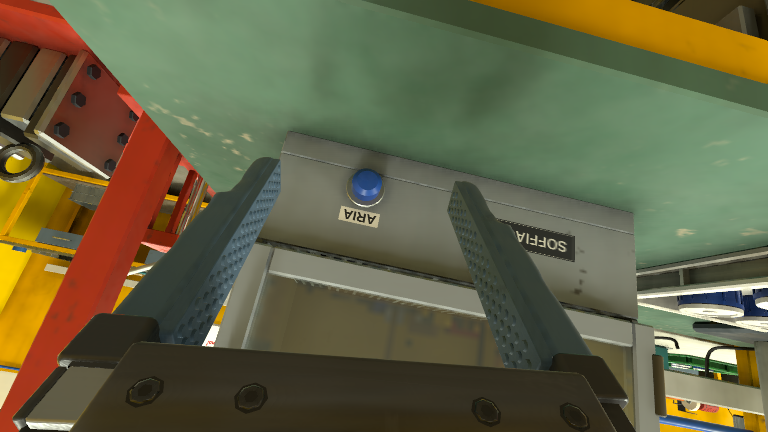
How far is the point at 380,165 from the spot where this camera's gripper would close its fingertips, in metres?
0.116

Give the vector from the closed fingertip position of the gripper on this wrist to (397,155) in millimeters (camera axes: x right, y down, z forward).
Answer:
(19, -35, 117)

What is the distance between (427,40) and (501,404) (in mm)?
163

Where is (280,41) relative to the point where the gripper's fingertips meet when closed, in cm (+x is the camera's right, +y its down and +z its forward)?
(-4.8, -8.0, 2.2)

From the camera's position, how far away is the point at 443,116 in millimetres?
225

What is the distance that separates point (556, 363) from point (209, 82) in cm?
25.5

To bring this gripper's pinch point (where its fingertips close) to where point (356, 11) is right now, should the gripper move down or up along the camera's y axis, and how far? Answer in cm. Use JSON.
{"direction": "up", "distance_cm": 8.1}

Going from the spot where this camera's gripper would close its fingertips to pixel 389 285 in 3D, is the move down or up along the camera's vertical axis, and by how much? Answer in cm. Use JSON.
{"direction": "down", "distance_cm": 6.2}

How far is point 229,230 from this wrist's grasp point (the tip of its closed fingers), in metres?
0.075

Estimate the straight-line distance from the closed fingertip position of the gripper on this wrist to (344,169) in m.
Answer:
0.112

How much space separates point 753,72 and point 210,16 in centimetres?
29.2

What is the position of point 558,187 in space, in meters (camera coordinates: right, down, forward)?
(0.142, -0.023, 0.285)

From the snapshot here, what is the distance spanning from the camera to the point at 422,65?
187mm

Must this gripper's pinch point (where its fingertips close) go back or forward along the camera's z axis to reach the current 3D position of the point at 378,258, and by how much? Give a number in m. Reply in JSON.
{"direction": "forward", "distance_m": 0.090}

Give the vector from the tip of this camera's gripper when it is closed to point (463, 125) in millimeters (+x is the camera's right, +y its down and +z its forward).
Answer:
(60, -45, 63)

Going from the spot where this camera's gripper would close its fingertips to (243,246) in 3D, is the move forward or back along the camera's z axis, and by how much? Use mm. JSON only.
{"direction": "back", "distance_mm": 51}

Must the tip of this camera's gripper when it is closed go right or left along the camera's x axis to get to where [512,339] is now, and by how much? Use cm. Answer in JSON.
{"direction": "right", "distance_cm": 4.2}

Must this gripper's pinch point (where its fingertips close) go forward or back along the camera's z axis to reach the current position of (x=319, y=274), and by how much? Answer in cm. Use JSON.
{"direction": "forward", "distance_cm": 6.7}

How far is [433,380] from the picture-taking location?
6.0cm

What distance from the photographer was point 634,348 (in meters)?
0.252
